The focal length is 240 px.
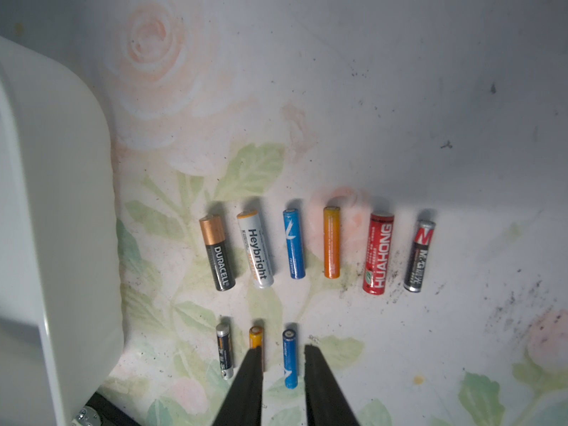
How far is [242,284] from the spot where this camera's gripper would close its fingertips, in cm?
8.4

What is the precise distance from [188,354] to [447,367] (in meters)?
0.199

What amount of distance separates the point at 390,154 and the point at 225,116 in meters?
0.102

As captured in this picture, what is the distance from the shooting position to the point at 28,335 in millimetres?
202

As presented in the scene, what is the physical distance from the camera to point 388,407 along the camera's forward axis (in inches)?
7.36

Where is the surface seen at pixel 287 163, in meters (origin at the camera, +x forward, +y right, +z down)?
(0.151, 0.002, -0.029)

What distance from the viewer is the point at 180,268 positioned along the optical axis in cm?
17.5

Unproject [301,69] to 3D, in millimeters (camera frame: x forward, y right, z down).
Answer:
(139, 10, -76)

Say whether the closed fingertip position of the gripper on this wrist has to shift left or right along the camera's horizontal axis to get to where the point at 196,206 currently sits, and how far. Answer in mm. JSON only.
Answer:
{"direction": "left", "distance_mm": 58}

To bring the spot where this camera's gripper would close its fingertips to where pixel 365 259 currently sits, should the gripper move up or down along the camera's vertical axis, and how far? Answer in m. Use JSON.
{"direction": "up", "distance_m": 0.024}

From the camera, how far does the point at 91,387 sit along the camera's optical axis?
0.508 ft

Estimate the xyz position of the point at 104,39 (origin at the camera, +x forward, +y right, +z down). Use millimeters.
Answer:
(145, -110, -99)

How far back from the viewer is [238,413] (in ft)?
0.199

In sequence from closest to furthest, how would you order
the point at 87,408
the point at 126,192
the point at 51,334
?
the point at 51,334 < the point at 126,192 < the point at 87,408

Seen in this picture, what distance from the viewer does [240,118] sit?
148 millimetres

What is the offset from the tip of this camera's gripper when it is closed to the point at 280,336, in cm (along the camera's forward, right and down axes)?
(8.7, 0.0, 3.5)

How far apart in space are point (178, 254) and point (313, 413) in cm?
14.1

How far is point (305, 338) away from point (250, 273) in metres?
0.063

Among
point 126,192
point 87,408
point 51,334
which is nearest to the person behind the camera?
point 51,334

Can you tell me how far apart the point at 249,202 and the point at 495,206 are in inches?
5.84

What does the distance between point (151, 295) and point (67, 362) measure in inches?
2.35

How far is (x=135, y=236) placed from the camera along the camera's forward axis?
0.173 m

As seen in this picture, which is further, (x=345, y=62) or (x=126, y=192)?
(x=126, y=192)

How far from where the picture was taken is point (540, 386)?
0.170m

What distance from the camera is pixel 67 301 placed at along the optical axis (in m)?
0.128

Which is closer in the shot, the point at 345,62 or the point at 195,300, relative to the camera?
the point at 345,62

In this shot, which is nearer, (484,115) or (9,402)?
(484,115)
